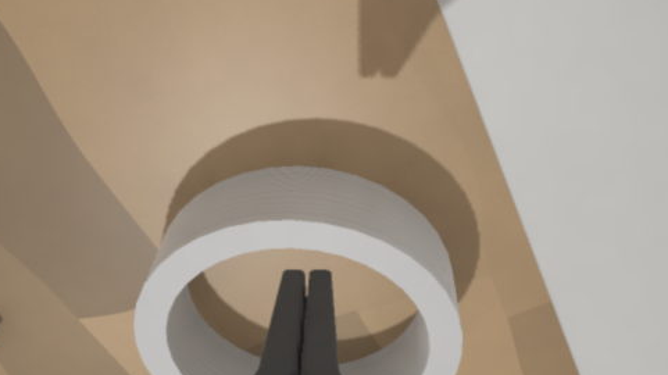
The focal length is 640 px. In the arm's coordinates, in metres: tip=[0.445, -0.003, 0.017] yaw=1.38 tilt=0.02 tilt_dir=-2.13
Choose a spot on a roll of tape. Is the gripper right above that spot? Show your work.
Roll of tape: at (307, 222)
Spot straight below the gripper: (325, 159)
Gap right in the picture ~ -0.003 m
Gap up in the picture ~ -0.004 m
Picture right, in the arm's axes = (cos(yaw), sin(yaw)) = (cos(1.38), sin(1.38)) = (0.190, 0.982)
Picture up, in the arm's axes = (-sin(yaw), cos(yaw)) = (-0.982, 0.190)
Move = gap right * picture right + gap up * picture up = -0.003 * (0.190, 0.982) + (-0.004) * (-0.982, 0.190) = (0.003, -0.004) m
Target = tip + move = (0.445, -0.003) + (0.003, -0.004) = (0.448, -0.007) m
Length of the move = sqrt(0.003**2 + (-0.004)**2) = 0.005 m
Lined up (within 0.02 m)? 0.005 < 0.02, so yes
